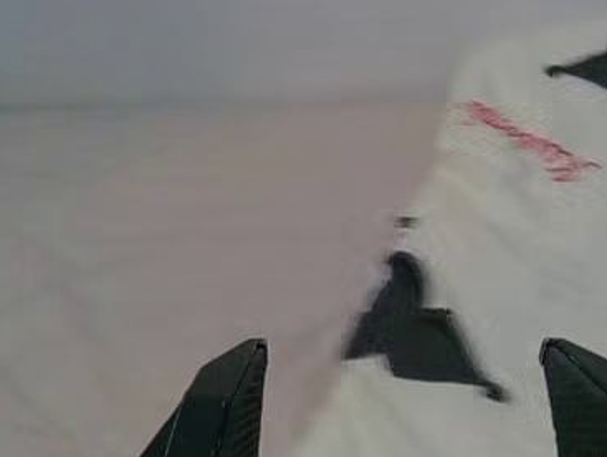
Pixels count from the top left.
[request] Find the depth of the surface at (346, 331). Answer in cm.
[reply] The range from the camera to the surface at (346, 331) is 57.1 centimeters.
[request] Could you estimate how far the surface at (255, 419) is from the camera (cm)?
[reply] The camera is separated from the surface at (255, 419) by 9.9 centimeters.
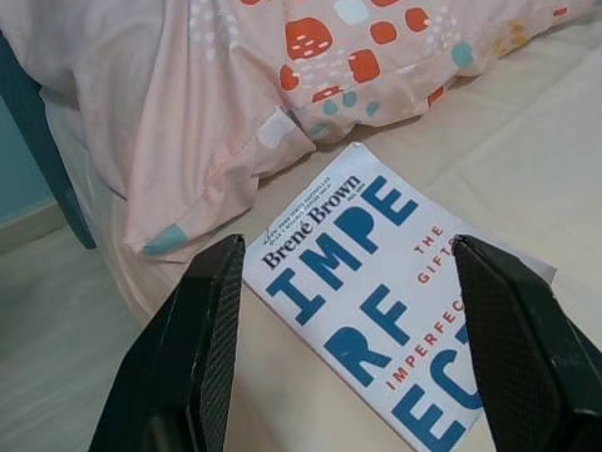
[request] Find the depth of the surface at (14, 107). Answer in cm.
[reply] The range from the camera to the surface at (14, 107) is 63.0 centimeters.
[request] Could you estimate how far the surface at (218, 211) is from the camera (cm)?
[reply] The camera is separated from the surface at (218, 211) by 37.0 centimeters.
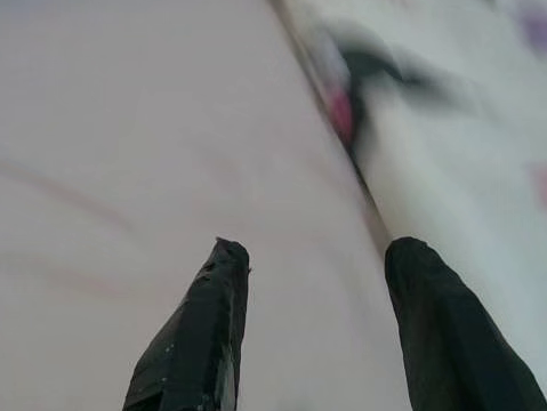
[request] Find the depth of the surface at (400, 194). Answer in cm.
[reply] The range from the camera to the surface at (400, 194) is 32.5 centimeters.
[request] Could you estimate how far the surface at (539, 31) is from the camera (cm)?
[reply] The camera is separated from the surface at (539, 31) by 51.5 centimeters.
